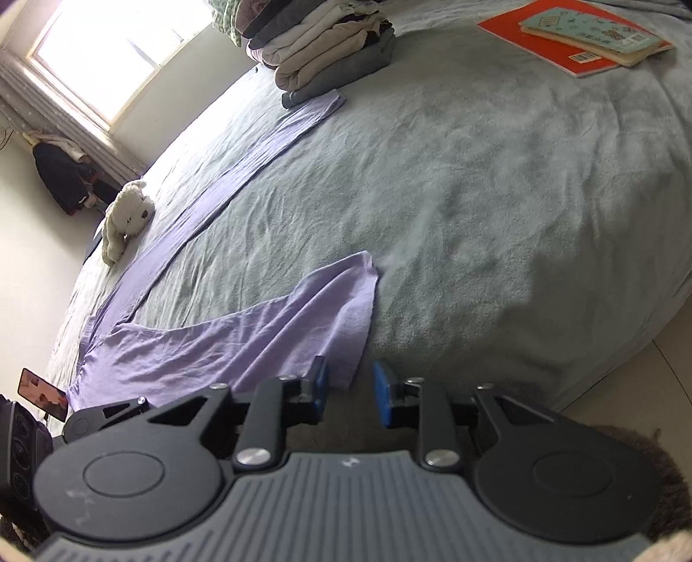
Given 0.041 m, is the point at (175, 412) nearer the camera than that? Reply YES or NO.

NO.

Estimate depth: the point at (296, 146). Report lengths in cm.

38.4 cm.

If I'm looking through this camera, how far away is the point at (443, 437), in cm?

6.2 cm.

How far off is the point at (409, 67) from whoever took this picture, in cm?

34.2 cm.

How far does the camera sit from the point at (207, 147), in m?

0.737 m.

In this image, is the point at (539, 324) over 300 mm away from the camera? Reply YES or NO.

NO.

